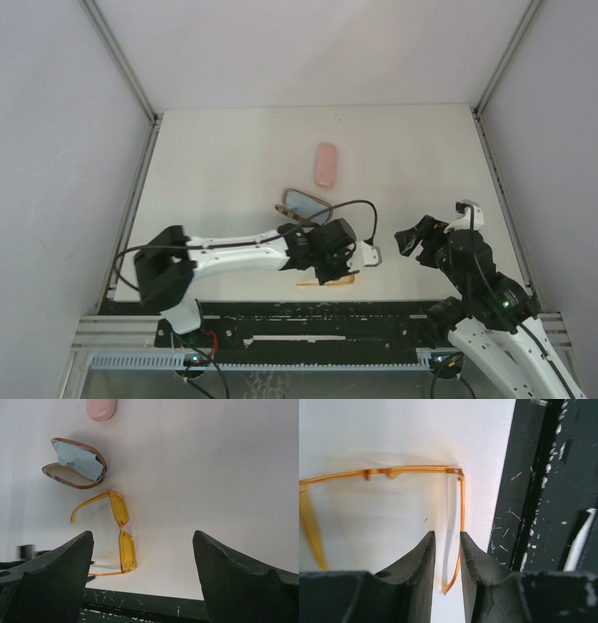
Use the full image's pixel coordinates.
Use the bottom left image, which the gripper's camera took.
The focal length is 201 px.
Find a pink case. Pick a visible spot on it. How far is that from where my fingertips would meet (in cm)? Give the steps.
Where the fingertips would meet: at (142, 534), depth ~ 14.9 cm
Pink case: at (101, 408), depth ~ 39.7 cm
Forward = object depth - fingertip depth = 39.7 - 14.9 = 24.8 cm
Right of the fingertips ~ -8.4 cm
Down from the fingertips ~ -22.2 cm
Distance = sqrt(forward**2 + right**2 + down**2) = sqrt(24.8**2 + (-8.4)**2 + (-22.2)**2) = 34.3 cm
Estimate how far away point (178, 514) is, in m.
0.322
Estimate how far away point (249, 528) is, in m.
0.270
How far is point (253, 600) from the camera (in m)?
0.068
